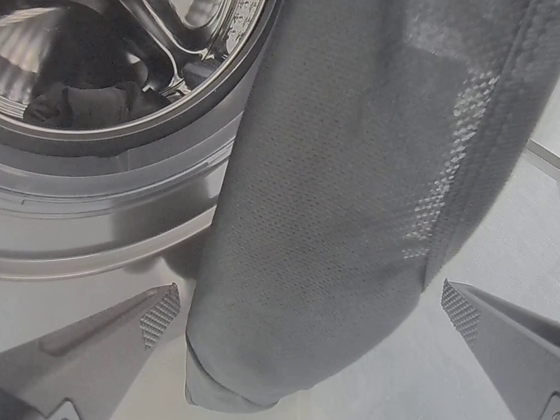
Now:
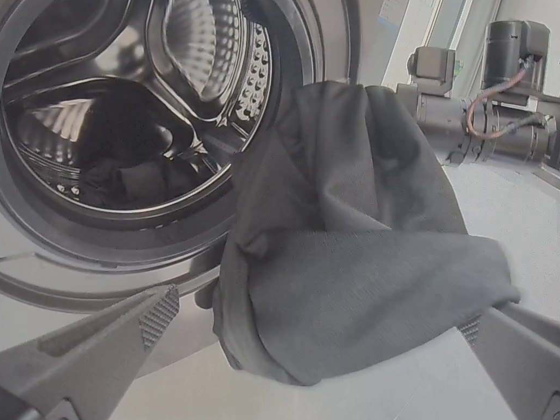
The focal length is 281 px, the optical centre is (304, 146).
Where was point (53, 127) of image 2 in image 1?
[2, 50]
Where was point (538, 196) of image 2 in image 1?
[539, 176]
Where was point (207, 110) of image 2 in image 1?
[193, 40]
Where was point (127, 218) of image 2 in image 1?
[63, 138]
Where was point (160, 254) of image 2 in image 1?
[96, 188]
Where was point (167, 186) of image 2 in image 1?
[129, 113]
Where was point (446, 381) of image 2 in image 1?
[475, 372]
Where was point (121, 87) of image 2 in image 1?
out of view
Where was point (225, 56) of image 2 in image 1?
out of view
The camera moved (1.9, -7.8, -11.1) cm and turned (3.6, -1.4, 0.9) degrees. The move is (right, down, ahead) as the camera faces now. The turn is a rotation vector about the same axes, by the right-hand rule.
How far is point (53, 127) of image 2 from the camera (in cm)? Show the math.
Match in image 1: (2, 50)
Lens distortion: too large to triangulate
Estimated depth: about 37.3 cm
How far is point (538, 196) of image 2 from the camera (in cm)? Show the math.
Match in image 1: (539, 176)
Lens distortion: too large to triangulate
Estimated depth: about 161.3 cm
